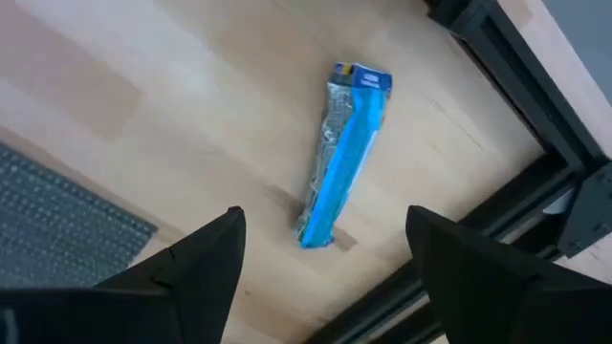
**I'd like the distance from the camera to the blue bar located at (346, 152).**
17.9 centimetres

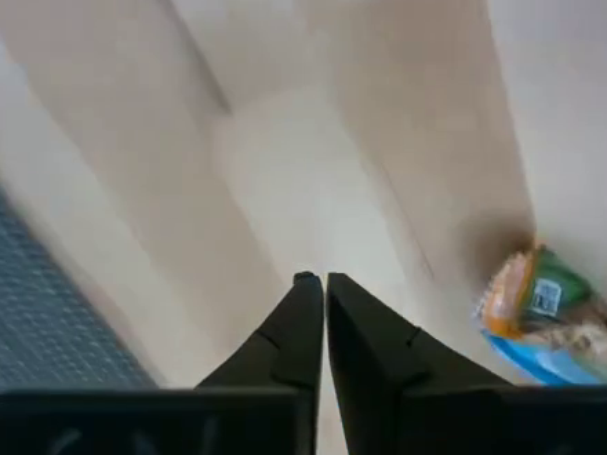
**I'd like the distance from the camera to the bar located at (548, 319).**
13.4 centimetres

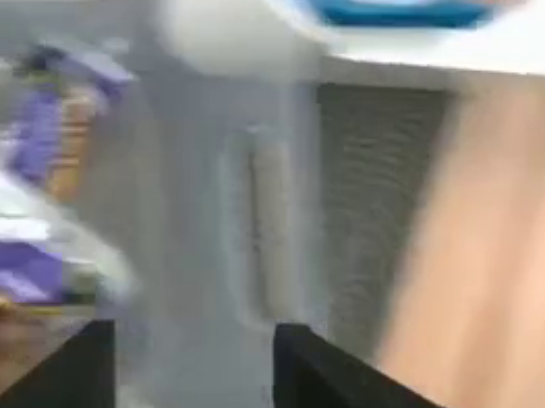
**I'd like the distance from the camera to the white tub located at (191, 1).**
22.1 centimetres

